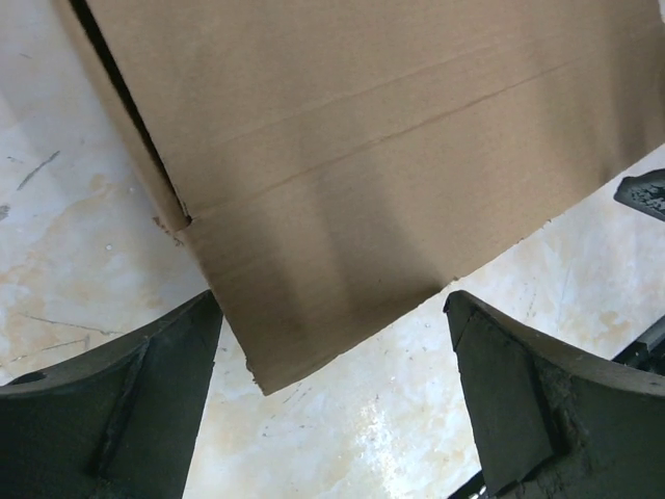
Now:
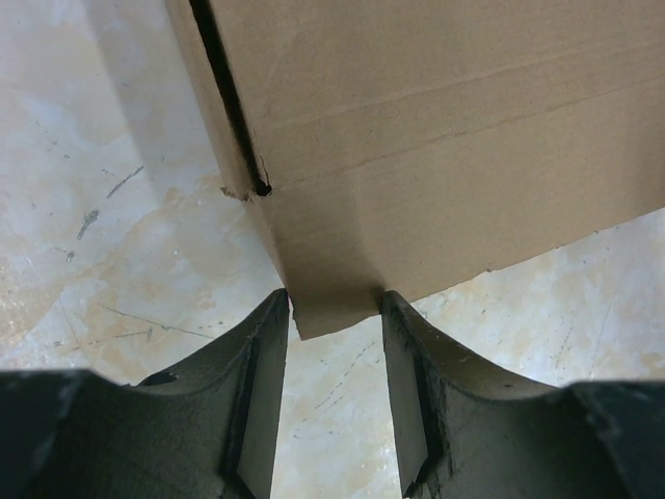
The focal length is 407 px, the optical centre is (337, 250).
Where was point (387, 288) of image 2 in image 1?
moved
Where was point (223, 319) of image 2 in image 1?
hidden
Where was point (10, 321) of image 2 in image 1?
out of view
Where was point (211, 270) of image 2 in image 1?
[153, 264]
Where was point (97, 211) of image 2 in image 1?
[6, 206]
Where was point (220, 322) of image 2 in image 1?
hidden
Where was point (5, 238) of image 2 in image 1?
out of view
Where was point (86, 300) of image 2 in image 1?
[4, 311]
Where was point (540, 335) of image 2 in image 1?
[506, 304]
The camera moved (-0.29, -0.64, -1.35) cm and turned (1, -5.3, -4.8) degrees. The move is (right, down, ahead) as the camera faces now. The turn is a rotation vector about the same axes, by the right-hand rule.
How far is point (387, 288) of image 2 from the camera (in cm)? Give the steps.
In image 1: it moved, so can't triangulate
Depth ≈ 15.1 cm
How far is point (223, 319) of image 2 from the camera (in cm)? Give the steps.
In image 1: hidden, so can't triangulate
Depth ≈ 19.7 cm
